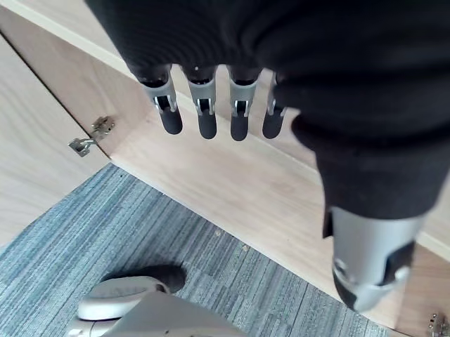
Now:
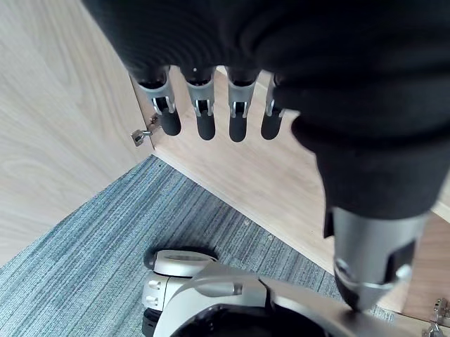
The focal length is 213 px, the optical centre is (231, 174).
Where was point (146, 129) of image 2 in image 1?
[88, 137]
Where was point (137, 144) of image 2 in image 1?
[81, 155]
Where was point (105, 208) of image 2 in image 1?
[60, 225]
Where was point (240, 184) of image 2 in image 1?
[206, 191]
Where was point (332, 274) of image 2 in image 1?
[316, 285]
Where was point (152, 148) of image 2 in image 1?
[107, 157]
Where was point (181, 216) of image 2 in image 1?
[144, 230]
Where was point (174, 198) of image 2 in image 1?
[136, 210]
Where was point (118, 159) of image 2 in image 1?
[61, 172]
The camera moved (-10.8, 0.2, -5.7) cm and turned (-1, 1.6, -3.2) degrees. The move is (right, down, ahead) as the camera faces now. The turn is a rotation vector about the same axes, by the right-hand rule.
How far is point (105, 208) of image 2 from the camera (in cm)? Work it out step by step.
Match in image 1: (60, 225)
Lens distortion: small
Corrected for the turn = (60, 225) rotated by (1, -1.6, 3.2) degrees = (48, 212)
Parallax in x = 48 - 105 = -57 px
Pixels from centre = 48 - 231 = -183 px
Depth = (focal length · move right - pixels from centre · move ahead) / parallax = (213 · (-10.8) - (-183) · (-5.7)) / (-57) = (-2300.4 - 1043.1) / (-57) = -3343.5 / (-57) = 58.7 cm
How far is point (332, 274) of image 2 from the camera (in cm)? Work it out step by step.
Match in image 1: (316, 285)
Lens distortion: small
Corrected for the turn = (316, 285) rotated by (1, -1.6, 3.2) degrees = (302, 284)
Parallax in x = 302 - 332 = -30 px
Pixels from centre = 302 - 231 = 71 px
Depth = (focal length · move right - pixels from centre · move ahead) / parallax = (213 · (-10.8) - 71 · (-5.7)) / (-30) = (-2300.4 - (-404.7)) / (-30) = -1895.7 / (-30) = 63.2 cm
